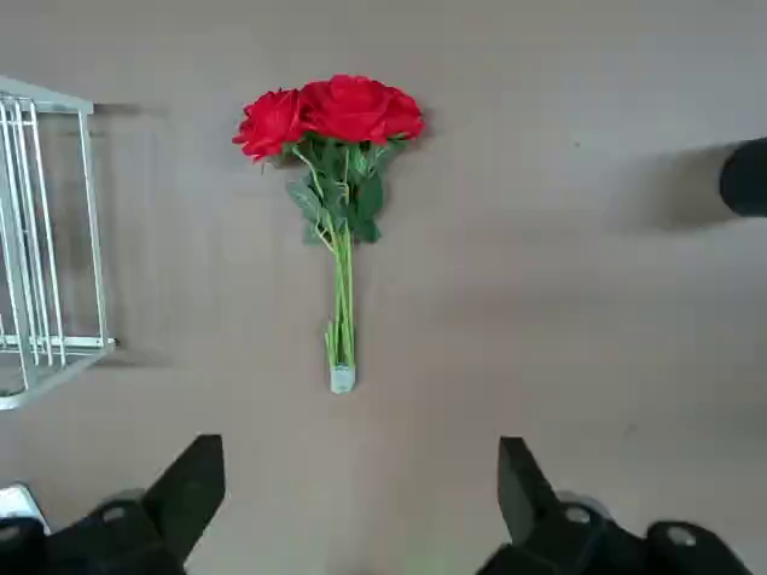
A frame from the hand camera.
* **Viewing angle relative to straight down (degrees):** 11
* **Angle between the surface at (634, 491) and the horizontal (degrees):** 0
